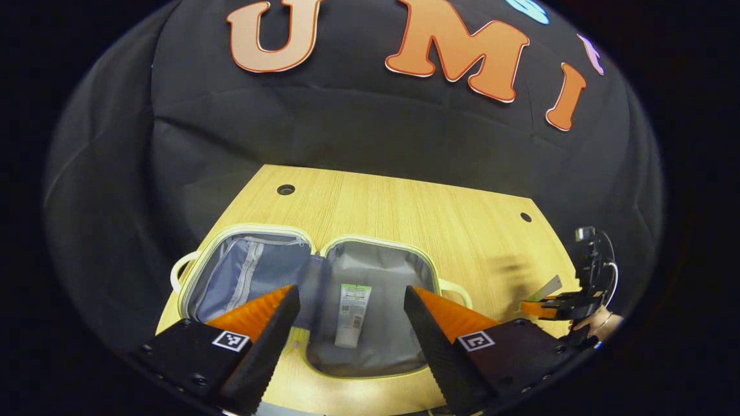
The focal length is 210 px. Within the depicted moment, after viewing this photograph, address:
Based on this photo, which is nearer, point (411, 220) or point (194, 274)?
point (194, 274)

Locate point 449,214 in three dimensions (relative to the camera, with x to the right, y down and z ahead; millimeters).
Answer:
(257, 24, 639)

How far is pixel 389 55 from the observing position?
0.37 m

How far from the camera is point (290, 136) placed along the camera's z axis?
1.983 ft

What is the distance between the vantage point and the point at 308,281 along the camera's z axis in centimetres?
32.7

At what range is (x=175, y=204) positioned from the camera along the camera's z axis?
0.60 meters

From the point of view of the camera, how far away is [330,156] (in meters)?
0.67

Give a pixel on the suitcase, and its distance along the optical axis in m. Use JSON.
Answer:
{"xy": [307, 289], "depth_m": 0.313}

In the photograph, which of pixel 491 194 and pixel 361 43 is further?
pixel 491 194

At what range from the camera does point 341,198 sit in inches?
25.25

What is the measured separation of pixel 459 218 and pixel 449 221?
0.05m

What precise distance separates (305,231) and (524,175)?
2.744ft

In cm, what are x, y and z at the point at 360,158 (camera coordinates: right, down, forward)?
(-2.9, -18.5, 67.1)

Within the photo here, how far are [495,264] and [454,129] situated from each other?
0.46m

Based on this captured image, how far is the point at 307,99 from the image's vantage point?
49.8 centimetres

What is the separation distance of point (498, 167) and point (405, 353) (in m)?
0.71

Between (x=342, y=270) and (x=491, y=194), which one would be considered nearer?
(x=342, y=270)

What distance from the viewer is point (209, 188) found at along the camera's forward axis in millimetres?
670
